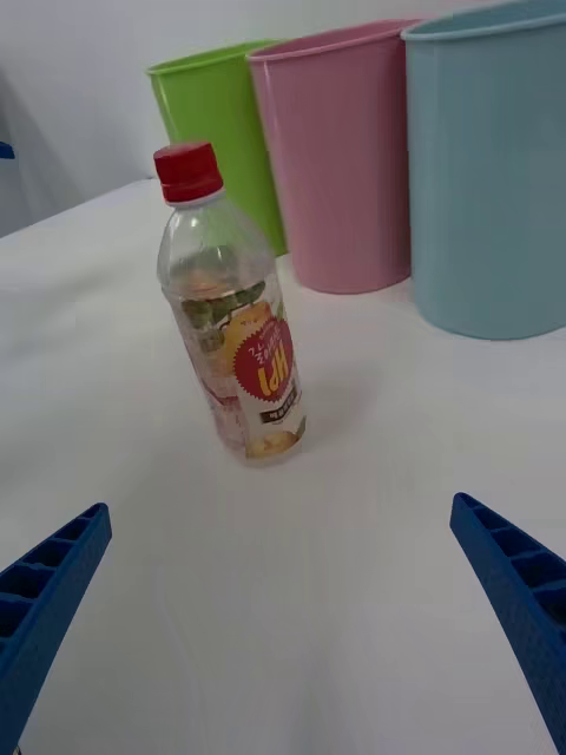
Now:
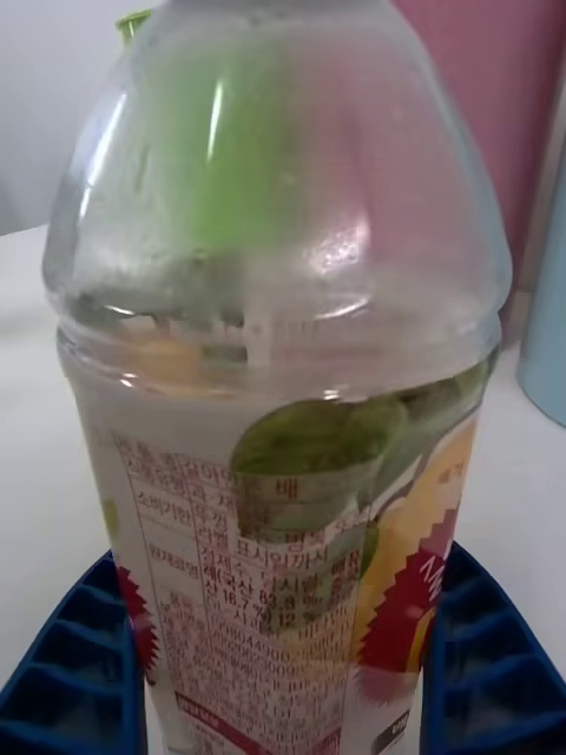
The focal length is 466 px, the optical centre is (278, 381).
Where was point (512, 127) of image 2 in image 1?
[381, 139]
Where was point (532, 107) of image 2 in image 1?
[392, 126]
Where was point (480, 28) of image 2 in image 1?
[347, 91]
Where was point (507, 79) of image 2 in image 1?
[371, 114]
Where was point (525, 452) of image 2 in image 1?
[398, 334]
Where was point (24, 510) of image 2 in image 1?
[124, 378]
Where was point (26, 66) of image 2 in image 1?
[71, 57]
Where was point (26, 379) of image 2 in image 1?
[111, 312]
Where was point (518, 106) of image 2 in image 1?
[382, 127]
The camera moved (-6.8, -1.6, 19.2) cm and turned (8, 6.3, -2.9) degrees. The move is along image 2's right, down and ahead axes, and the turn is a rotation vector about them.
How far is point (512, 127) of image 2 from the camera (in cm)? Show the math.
Match in image 1: (381, 139)
Lens distortion: small
With the camera's turn undone = (381, 139) rotated by (-8, -6.3, 2.9) degrees = (333, 224)
Shift in x = 333 - 512 = -179 px
Pixels from centre = 333 - 278 = 55 px
Depth = (focal length × move right - pixels from centre × move ahead) / shift = (466 × (-6.8) - 55 × 19.2) / (-179) = (-3168.8 - 1056) / (-179) = -4224.8 / (-179) = 23.6 cm
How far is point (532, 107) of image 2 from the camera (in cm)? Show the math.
Match in image 1: (392, 126)
Lens distortion: small
With the camera's turn undone = (392, 126) rotated by (-8, -6.3, 2.9) degrees = (344, 213)
Shift in x = 344 - 532 = -188 px
Pixels from centre = 344 - 278 = 66 px
Depth = (focal length × move right - pixels from centre × move ahead) / shift = (466 × (-6.8) - 66 × 19.2) / (-188) = (-3168.8 - 1267.2) / (-188) = -4436 / (-188) = 23.6 cm
